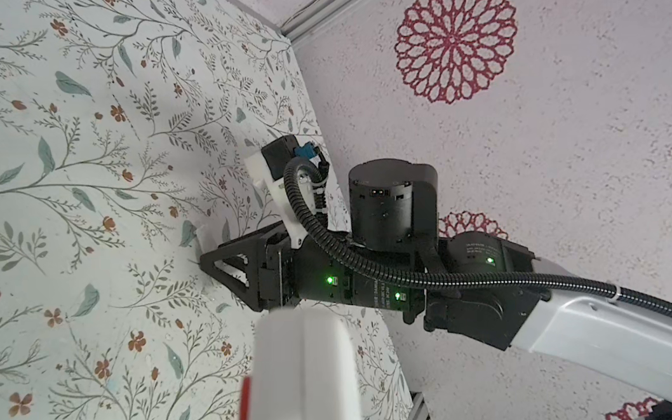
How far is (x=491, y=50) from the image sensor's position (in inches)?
30.74

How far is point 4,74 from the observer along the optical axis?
0.306 m

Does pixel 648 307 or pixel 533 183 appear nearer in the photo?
pixel 648 307

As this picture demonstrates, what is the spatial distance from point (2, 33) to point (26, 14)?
0.120 feet

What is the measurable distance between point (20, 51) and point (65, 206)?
0.410 ft

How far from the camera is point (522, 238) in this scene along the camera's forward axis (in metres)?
0.776

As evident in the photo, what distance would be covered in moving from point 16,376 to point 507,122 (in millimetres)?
764

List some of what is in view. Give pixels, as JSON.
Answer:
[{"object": "remote control", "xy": [303, 368]}]

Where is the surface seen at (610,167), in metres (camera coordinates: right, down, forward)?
(0.430, -0.061, 0.722)

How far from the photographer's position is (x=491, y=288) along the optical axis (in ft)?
1.082

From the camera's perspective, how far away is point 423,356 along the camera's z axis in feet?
2.765

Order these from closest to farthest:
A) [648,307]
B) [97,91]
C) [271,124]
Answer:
[648,307] → [97,91] → [271,124]

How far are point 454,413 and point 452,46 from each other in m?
0.644

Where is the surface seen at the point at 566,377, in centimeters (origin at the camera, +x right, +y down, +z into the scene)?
(39.1, 27.0, 75.7)

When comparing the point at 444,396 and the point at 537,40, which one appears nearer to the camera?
the point at 537,40

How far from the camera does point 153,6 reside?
501 millimetres

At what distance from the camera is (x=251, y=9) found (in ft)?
2.538

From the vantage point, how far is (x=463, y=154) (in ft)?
2.651
